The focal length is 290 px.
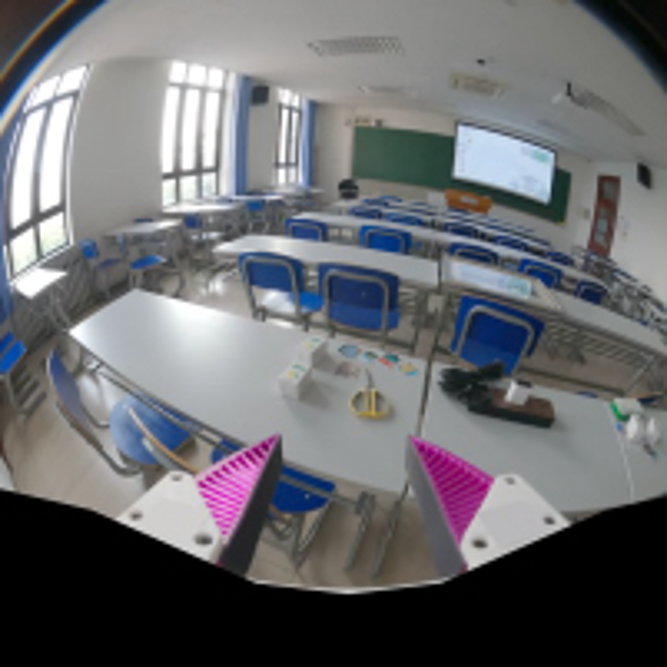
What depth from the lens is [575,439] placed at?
1.564ft

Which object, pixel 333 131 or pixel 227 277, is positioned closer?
pixel 227 277

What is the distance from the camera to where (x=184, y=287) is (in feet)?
9.51

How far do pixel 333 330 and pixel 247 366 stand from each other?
95.4 centimetres

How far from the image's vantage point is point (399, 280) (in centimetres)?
120.7

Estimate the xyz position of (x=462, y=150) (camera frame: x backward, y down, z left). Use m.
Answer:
(-5.148, -4.165, -2.885)

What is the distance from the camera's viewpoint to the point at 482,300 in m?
1.04

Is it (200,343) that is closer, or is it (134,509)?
(134,509)

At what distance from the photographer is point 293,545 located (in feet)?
2.43

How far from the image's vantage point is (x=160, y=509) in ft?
0.23

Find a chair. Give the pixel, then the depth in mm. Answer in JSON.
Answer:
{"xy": [127, 449], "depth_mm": 784}

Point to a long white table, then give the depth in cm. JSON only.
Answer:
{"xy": [194, 353], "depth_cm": 72.3}

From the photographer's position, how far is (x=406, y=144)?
18.055 feet

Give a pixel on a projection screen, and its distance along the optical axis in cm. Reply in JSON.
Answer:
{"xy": [502, 160], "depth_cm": 489.5}

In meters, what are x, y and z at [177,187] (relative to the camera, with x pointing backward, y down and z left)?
(-3.445, -2.146, 2.350)

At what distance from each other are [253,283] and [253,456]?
1476 millimetres

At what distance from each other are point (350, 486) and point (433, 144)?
702.2 cm

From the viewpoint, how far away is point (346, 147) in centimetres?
596.4

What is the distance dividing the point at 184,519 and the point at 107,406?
6.507ft

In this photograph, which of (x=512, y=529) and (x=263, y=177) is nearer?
(x=512, y=529)
